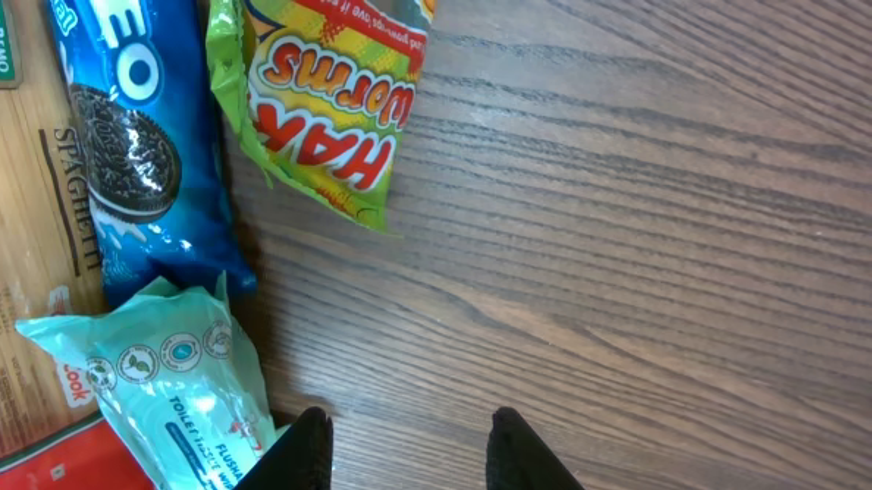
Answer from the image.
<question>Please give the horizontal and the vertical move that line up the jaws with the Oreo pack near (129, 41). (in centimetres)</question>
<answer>Left: 8.7 cm / up: 7.0 cm</answer>
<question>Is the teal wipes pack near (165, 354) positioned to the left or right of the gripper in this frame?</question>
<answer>Left</answer>
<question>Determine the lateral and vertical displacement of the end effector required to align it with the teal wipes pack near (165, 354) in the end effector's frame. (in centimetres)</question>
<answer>Left: 8.6 cm / down: 3.3 cm</answer>
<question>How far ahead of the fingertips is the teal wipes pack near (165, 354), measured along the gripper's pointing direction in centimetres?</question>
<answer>7.0 cm</answer>
